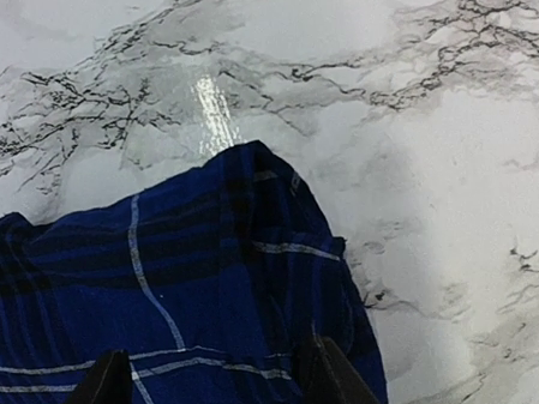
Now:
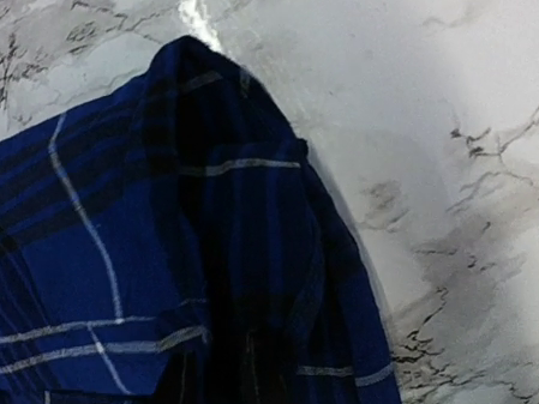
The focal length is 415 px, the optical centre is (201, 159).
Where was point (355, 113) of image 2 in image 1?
[446, 225]
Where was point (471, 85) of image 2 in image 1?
[529, 216]
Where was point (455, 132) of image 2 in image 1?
[513, 250]
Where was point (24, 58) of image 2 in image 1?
[155, 106]
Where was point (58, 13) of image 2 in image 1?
[202, 75]
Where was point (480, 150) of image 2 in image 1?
[528, 267]
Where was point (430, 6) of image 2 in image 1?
[512, 150]
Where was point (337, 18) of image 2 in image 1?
[446, 147]
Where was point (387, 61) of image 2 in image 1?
[475, 188]
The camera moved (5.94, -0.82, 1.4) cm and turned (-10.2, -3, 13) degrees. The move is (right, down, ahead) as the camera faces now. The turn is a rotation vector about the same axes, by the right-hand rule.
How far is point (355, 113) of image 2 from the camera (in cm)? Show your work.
In image 1: (446, 225)
Lens distortion: too large to triangulate
Depth ~ 13.3 cm
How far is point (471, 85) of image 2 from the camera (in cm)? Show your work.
In image 1: (529, 216)
Lens distortion: too large to triangulate
Depth ~ 11.9 cm
